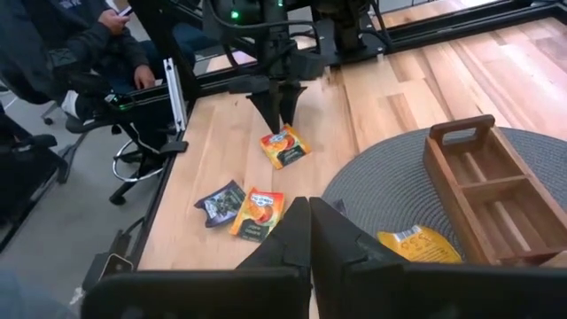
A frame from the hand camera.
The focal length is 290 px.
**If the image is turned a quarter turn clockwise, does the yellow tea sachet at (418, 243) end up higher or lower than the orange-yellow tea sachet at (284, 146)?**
lower

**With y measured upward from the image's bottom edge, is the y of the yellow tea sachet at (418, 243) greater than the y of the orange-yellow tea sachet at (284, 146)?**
no

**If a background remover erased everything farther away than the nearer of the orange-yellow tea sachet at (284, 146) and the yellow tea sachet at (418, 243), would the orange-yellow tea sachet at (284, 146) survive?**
no

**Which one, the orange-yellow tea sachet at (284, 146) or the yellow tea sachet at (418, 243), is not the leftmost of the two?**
the yellow tea sachet

